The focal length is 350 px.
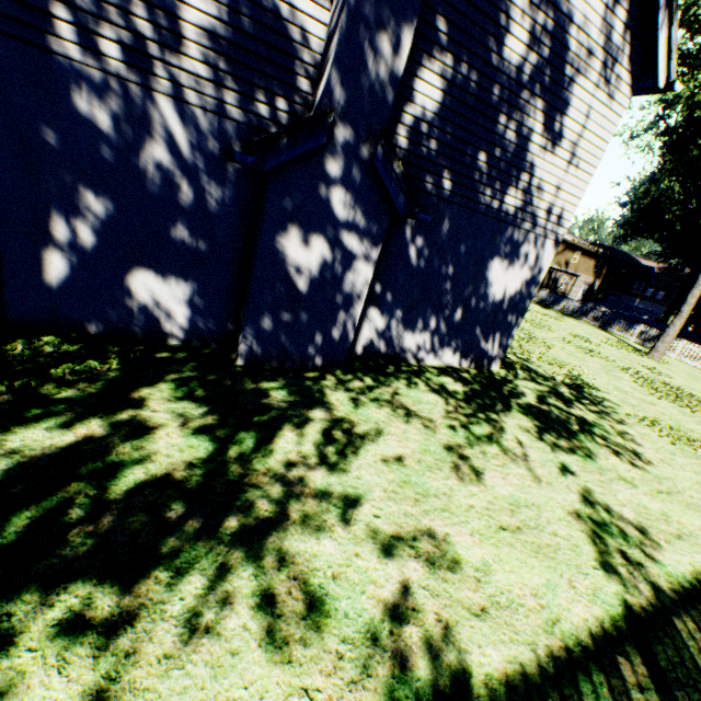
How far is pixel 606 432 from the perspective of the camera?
785 cm

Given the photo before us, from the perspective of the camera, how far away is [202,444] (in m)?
4.04

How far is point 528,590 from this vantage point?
348 cm

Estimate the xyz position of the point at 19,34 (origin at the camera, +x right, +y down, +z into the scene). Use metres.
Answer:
(-3.61, -3.45, 3.82)

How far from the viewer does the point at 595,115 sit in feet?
23.7

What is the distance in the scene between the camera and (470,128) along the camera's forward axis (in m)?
6.30

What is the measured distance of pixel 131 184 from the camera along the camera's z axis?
4785mm

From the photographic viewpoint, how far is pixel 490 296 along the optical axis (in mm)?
8375

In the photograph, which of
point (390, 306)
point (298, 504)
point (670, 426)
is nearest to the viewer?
point (298, 504)

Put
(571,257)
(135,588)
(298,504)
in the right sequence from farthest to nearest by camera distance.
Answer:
(571,257), (298,504), (135,588)

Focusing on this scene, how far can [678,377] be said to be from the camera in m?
16.7

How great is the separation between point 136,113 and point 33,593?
5155 millimetres

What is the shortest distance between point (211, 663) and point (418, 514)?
2.41m

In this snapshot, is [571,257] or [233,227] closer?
[233,227]

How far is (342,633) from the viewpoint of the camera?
8.73 ft

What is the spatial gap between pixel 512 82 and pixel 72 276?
25.8 feet

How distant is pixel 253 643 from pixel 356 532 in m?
1.32

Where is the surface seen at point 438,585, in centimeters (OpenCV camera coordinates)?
(82, 218, 325)

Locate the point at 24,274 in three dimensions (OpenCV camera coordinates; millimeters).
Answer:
(-4434, -1036, 4770)

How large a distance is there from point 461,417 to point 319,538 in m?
3.96

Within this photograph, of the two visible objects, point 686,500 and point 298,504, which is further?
point 686,500

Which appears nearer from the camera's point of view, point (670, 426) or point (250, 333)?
point (250, 333)

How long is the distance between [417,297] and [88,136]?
5.90 metres
